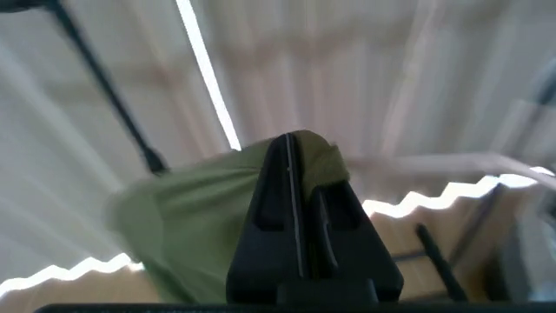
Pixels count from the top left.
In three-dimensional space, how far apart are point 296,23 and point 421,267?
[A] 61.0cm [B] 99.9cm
B
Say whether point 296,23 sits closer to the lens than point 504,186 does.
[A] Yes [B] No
A
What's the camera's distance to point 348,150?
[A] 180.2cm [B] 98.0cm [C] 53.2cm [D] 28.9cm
B
